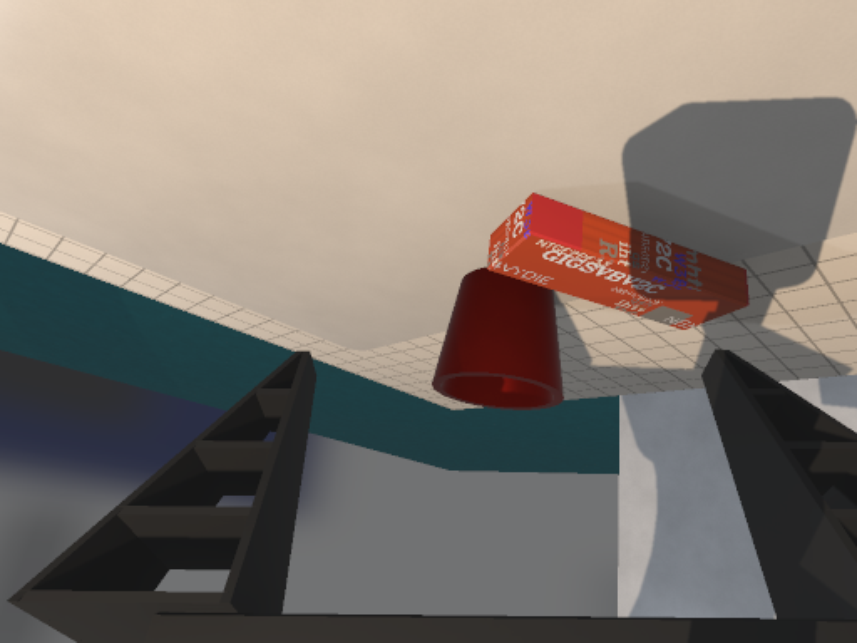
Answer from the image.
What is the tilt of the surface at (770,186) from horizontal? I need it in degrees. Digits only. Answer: 0
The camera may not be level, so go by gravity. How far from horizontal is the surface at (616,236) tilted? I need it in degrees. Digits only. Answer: 90
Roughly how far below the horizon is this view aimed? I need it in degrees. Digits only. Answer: 22
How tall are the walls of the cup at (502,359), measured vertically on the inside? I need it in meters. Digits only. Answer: 0.045
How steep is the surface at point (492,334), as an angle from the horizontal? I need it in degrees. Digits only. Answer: 82
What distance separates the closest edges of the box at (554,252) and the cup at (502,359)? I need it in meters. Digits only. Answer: 0.015
